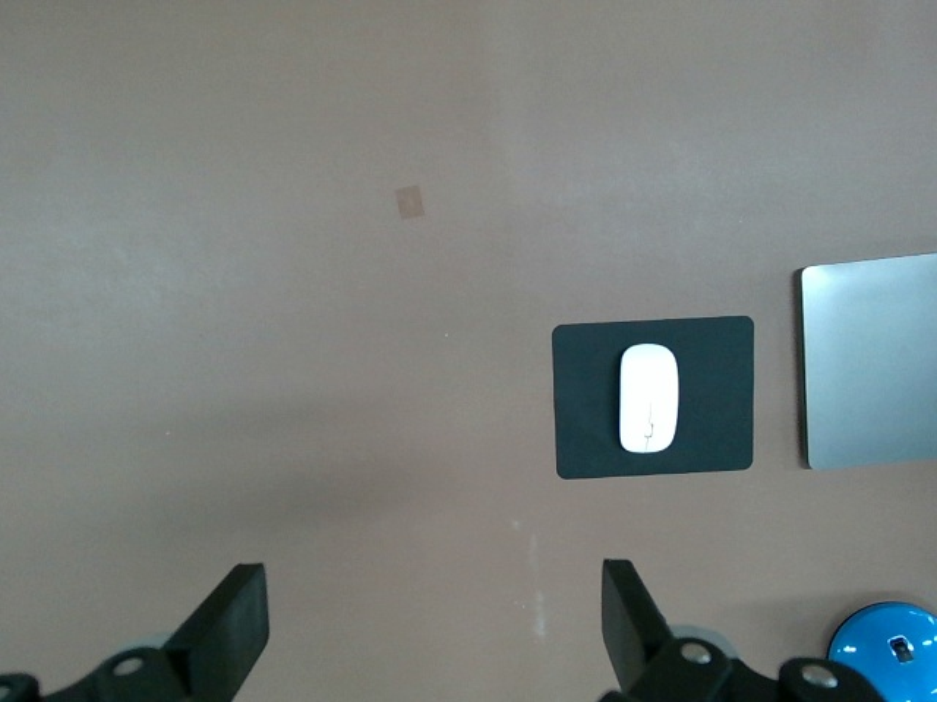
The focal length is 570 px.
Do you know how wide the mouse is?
Looks like 6.0 centimetres.

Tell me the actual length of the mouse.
Maybe 11.1 centimetres.

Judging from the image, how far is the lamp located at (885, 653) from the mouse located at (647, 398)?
Best guess: 37.8 centimetres.

